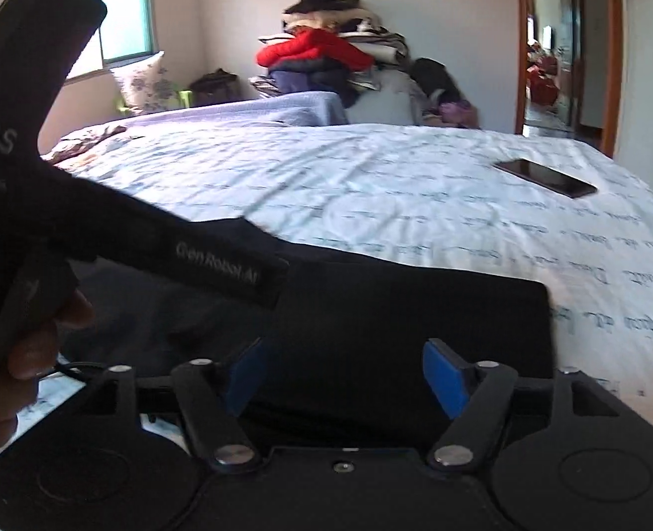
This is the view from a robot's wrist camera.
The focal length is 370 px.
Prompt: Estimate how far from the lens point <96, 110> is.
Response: About 208.6 cm.

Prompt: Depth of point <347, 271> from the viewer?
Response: About 28.3 cm.

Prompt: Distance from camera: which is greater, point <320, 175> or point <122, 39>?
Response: Point <122, 39>.

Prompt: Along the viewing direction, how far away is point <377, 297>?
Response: About 25.3 cm.

